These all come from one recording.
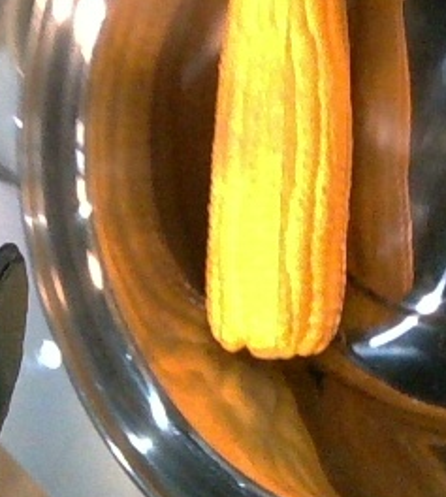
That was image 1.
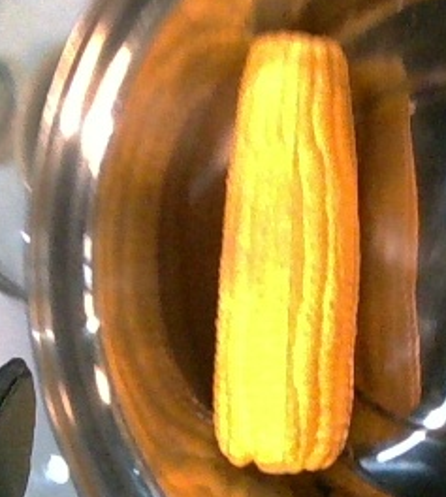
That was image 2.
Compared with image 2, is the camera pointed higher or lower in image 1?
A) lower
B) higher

A

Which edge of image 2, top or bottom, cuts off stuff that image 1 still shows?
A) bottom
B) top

A

